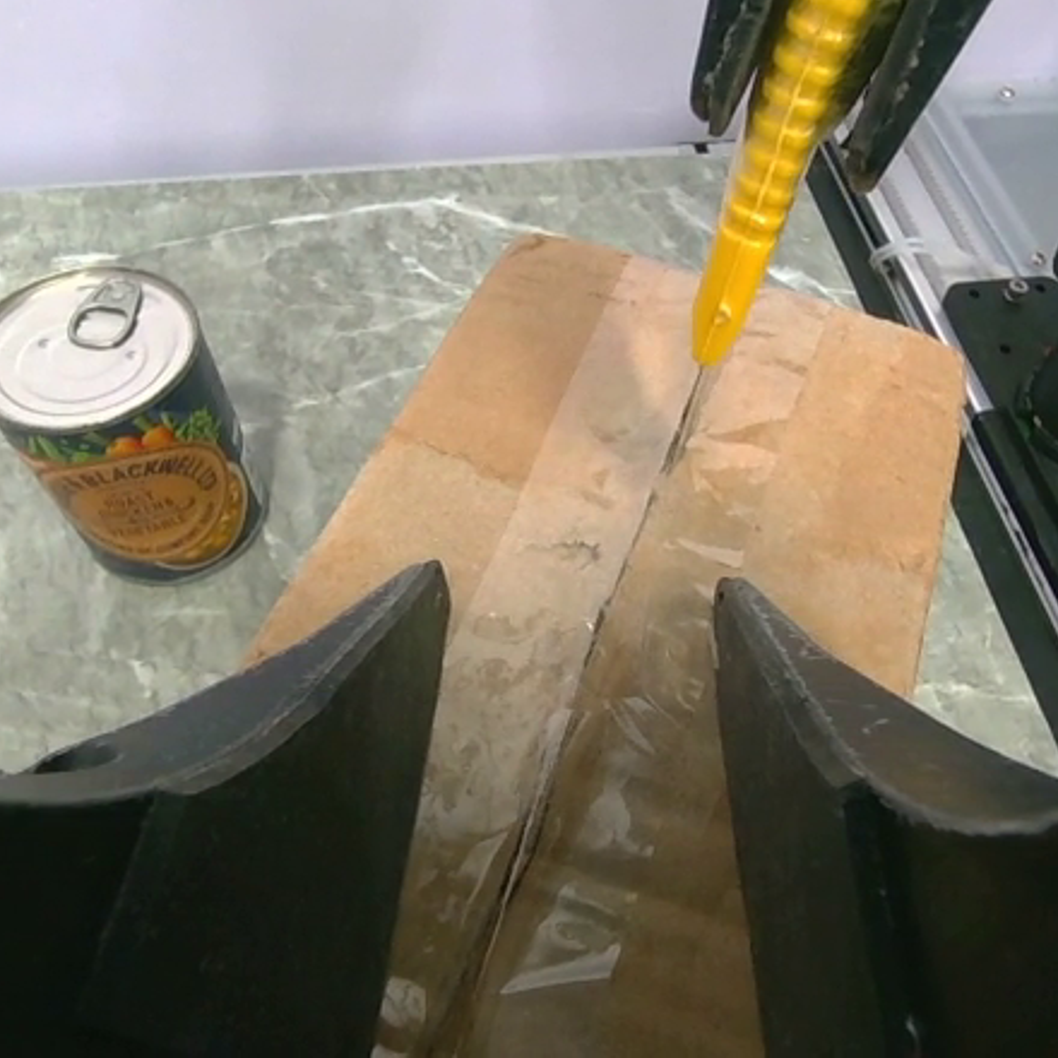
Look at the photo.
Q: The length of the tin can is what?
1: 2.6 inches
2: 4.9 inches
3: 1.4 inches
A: 2
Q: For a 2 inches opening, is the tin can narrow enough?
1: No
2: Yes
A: 1
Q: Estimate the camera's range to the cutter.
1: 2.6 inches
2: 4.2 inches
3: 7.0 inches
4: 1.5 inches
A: 2
